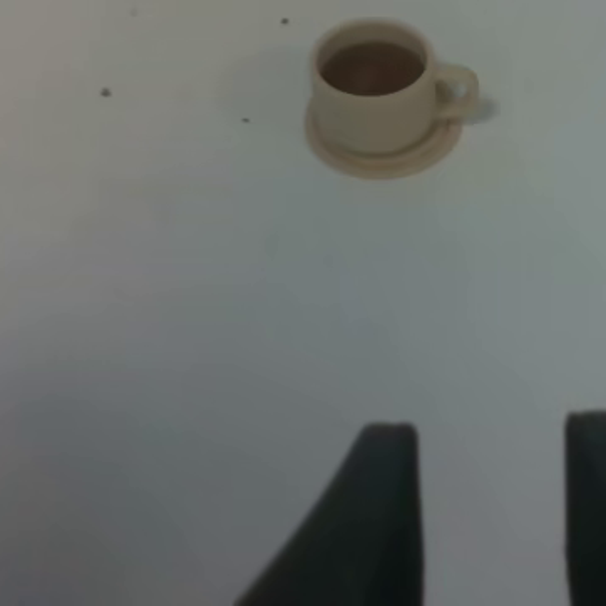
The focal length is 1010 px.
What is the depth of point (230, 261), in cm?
43.0
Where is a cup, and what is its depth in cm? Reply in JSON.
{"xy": [392, 121], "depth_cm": 43.9}
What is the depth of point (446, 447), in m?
0.374
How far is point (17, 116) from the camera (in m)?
0.487
